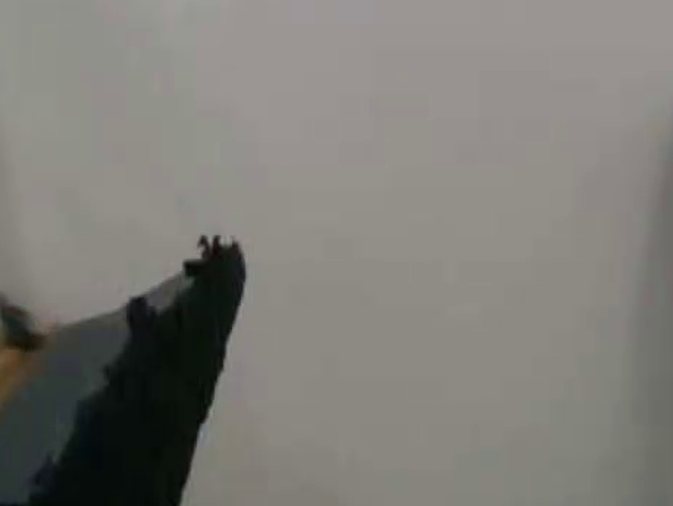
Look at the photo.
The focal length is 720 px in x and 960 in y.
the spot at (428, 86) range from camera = 90.3 cm
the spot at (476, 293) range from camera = 92.6 cm
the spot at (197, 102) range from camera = 96.2 cm
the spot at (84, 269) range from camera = 102.1 cm
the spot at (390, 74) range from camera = 91.1 cm
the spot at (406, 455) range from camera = 97.5 cm
